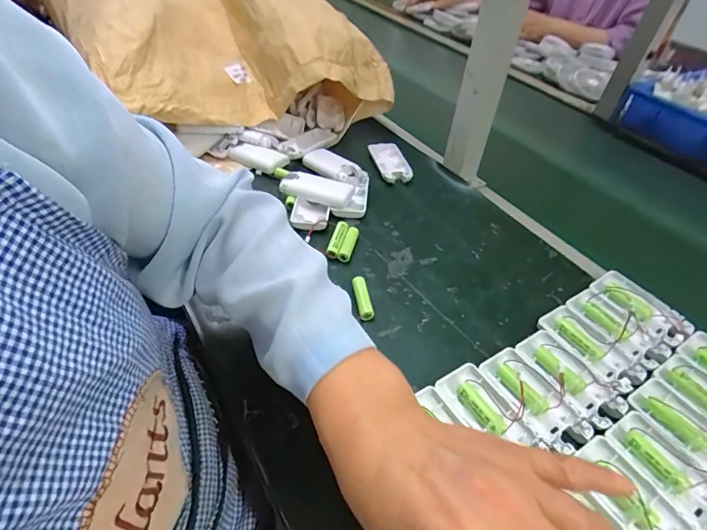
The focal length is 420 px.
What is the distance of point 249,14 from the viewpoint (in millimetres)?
603

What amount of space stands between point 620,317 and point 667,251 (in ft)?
0.439

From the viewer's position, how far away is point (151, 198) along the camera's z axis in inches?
9.96

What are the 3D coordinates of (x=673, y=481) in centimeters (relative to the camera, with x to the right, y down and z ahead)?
(24.2, 16.4, 31.8)

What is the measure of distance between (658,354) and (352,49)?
542 mm

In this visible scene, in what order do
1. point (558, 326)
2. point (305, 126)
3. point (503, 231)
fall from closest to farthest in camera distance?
point (558, 326) → point (503, 231) → point (305, 126)

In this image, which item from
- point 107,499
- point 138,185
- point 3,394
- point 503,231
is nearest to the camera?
point 3,394

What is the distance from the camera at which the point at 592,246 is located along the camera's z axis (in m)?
0.520

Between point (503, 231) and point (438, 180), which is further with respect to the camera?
point (438, 180)

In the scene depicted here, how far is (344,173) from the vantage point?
0.565m

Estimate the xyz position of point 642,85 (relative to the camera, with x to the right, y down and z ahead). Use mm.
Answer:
(515, -319, 751)

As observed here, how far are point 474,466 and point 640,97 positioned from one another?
0.820 m

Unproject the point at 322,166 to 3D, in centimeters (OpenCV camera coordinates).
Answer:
(-4.3, -13.7, 58.5)

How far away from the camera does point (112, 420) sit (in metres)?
0.222

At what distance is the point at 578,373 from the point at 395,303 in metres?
0.180

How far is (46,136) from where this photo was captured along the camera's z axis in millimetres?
197

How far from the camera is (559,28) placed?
1.045m

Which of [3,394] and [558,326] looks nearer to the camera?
[3,394]

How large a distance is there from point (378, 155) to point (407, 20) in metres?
0.772

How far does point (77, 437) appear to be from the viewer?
0.202 metres

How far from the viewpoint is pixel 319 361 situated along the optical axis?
0.808ft

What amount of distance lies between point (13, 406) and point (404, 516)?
172mm
